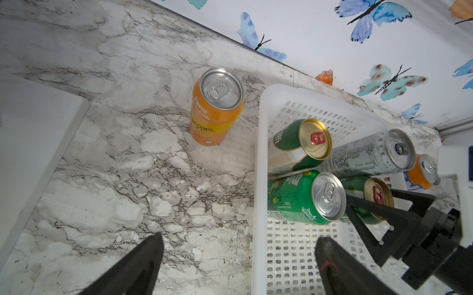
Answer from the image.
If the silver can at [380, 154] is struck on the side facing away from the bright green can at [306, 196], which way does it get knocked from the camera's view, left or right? left
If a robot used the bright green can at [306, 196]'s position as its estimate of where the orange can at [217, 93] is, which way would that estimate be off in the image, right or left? right
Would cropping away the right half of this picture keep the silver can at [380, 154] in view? no
